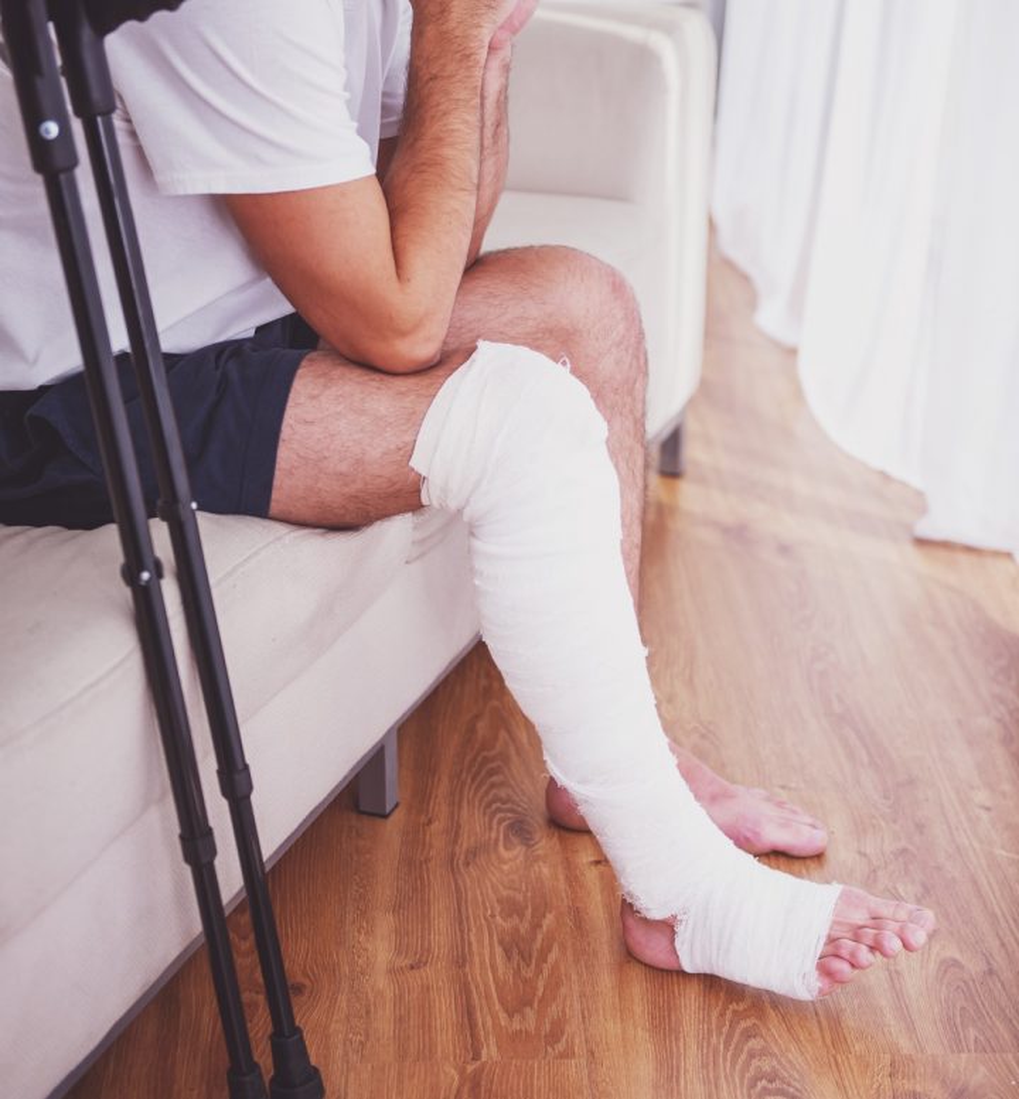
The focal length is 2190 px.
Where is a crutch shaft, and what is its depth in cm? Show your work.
Location: (187, 526)
Endpoints: (68, 0), (297, 1095)
Apparent size = sqrt((297 - 68)**2 + (1095 - 0)**2) = 1119 px
True size ~ 80.0 cm
Distance from the camera = focal length * true size / apparent size = 2190 * 80.0 / 1119 = 156.6 cm
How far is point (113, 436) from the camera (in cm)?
153.4
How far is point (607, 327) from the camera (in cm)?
199.4
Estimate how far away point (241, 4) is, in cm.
161.0
